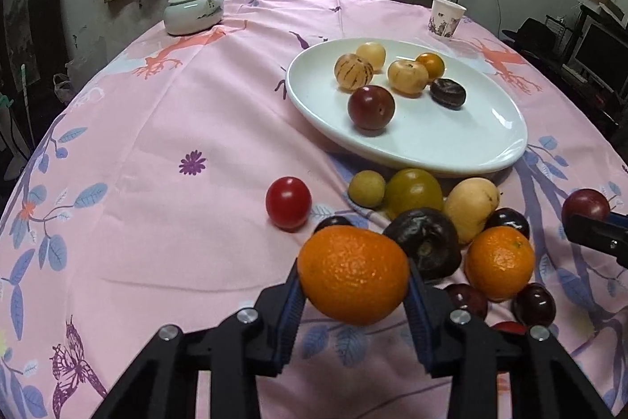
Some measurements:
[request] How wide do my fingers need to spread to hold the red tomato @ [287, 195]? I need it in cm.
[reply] Something like 2.9 centimeters.
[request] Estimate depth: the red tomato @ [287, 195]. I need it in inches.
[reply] The camera is 6.4 inches from the red tomato @ [287, 195].
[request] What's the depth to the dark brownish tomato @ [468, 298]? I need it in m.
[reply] Its depth is about 0.132 meters.
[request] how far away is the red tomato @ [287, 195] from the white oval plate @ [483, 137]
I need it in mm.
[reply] Approximately 210 millimeters.
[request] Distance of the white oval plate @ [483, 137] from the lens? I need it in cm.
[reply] Roughly 26.1 centimeters.
